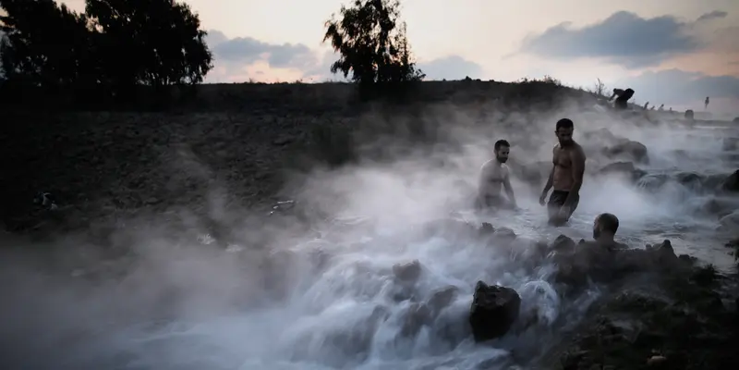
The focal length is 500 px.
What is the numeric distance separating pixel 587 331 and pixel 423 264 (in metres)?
2.22

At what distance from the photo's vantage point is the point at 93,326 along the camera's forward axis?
5.23 metres

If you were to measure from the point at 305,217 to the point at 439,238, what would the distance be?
7.35ft

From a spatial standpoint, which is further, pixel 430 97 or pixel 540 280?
pixel 430 97

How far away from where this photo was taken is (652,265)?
443 centimetres

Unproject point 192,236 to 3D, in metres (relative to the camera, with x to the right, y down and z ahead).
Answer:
(-2.47, 0.72, 6.93)

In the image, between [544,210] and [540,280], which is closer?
[540,280]

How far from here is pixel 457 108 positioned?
16.0 metres

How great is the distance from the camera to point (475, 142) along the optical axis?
12227 mm

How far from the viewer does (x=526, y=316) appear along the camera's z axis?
4.18m

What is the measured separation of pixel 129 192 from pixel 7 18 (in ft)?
50.5

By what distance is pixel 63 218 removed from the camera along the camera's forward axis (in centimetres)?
748

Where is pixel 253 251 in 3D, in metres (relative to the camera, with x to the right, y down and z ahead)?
(-1.48, 0.84, 6.32)

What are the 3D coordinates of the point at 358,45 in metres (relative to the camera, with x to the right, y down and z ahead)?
(-0.35, -4.52, 16.12)

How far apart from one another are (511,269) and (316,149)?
631 centimetres

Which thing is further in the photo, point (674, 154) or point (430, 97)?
point (430, 97)

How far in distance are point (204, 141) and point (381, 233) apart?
6614 mm

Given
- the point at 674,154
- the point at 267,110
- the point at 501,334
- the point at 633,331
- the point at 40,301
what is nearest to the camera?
the point at 633,331

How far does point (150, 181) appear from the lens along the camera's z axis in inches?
357

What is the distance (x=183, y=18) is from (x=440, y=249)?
15499 millimetres

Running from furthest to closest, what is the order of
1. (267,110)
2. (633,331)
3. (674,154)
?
(267,110)
(674,154)
(633,331)

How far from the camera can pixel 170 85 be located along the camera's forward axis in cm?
1845

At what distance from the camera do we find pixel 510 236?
5.57 metres
